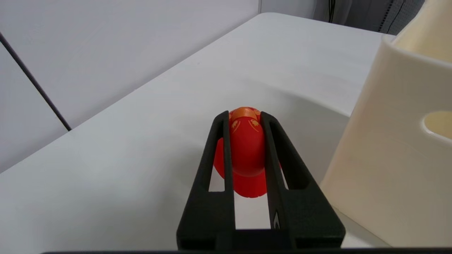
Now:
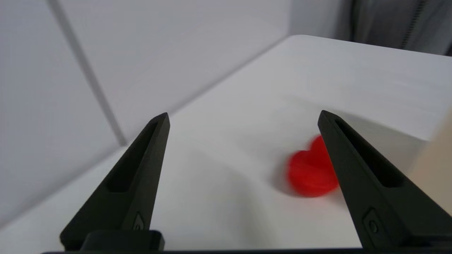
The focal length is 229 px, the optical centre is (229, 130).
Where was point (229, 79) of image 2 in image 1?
[191, 59]
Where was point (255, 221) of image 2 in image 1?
hidden
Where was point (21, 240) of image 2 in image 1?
out of view
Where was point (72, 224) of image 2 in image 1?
on the gripper
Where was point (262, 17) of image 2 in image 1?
out of view
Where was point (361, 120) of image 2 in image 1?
[314, 102]
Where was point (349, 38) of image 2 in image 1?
[327, 17]
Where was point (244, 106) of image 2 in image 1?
[202, 87]
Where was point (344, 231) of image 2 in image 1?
hidden
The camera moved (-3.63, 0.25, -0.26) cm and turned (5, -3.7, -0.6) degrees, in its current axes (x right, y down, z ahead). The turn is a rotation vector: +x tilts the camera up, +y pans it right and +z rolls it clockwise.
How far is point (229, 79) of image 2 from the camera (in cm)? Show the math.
Same point in image 1: (191, 59)
Lens distortion: small
Corrected for the turn = (191, 59) rotated by (-5, 3.7, 0.6) degrees = (207, 81)
Parallax in x = 207 - 229 = -22 px
Pixels from centre = 207 - 229 = -22 px
Depth = (focal length · move right - pixels from centre · move ahead) / parallax = (229 · (-3.63) - (-22) · (-0.26)) / (-22) = (-831.27 - 5.72) / (-22) = -836.99 / (-22) = 38.0 cm
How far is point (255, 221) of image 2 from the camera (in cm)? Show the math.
Same point in image 1: hidden, so can't triangulate
Depth by eye ≈ 18.3 cm
